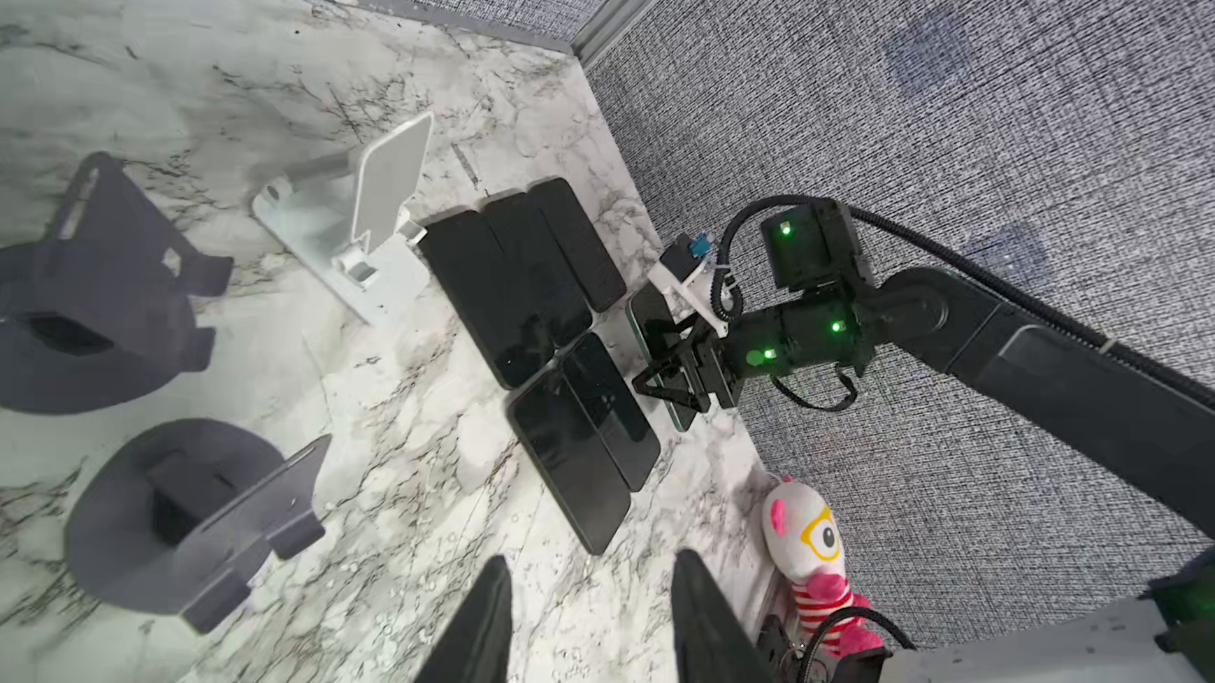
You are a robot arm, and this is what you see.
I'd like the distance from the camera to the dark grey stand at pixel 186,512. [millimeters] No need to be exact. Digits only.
205

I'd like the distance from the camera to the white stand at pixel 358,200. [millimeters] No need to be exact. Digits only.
258

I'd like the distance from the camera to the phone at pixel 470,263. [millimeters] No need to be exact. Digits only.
405

